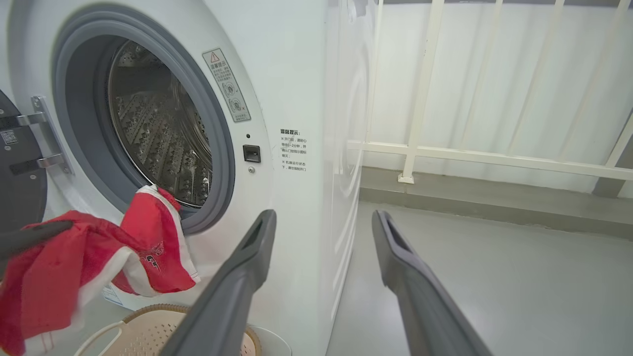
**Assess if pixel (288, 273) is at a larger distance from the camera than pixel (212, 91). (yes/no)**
yes

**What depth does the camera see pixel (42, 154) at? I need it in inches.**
~14.8 inches

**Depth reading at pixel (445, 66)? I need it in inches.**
~35.2 inches

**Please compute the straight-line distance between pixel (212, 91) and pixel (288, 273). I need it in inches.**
~9.7 inches

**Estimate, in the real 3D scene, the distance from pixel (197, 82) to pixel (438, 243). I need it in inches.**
~32.4 inches

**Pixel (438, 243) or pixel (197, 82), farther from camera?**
pixel (438, 243)

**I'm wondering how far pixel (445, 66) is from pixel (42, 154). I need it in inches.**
~44.5 inches

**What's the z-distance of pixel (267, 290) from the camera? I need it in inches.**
~14.0 inches

